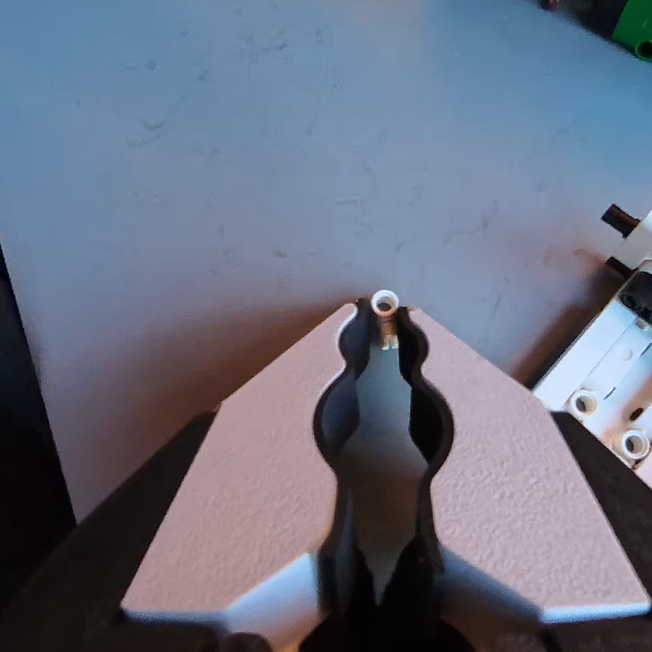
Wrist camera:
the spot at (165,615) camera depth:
64 mm
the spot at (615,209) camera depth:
130 mm
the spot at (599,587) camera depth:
60 mm
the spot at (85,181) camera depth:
185 mm
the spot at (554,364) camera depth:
138 mm
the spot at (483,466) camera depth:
80 mm
